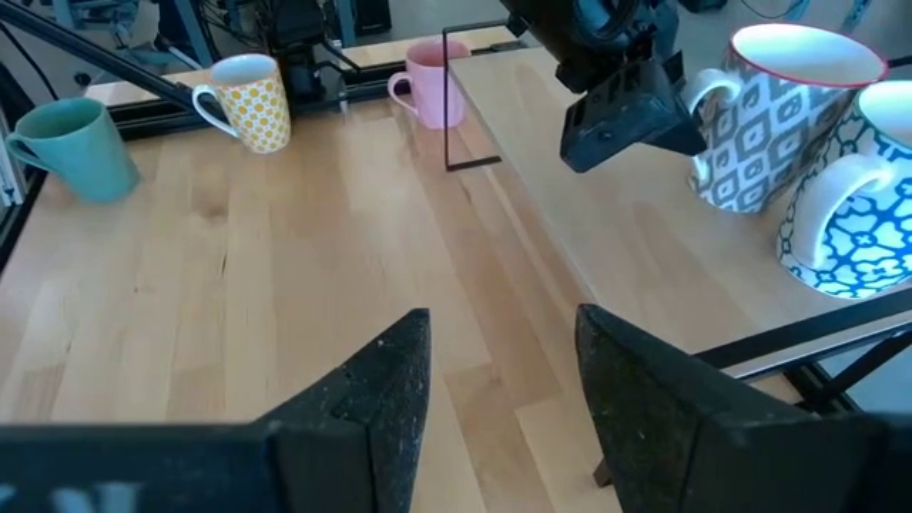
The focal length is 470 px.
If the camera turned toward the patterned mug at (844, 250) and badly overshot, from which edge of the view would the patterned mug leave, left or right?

left

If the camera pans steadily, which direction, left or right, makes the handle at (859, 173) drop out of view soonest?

left

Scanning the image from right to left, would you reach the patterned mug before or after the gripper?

before

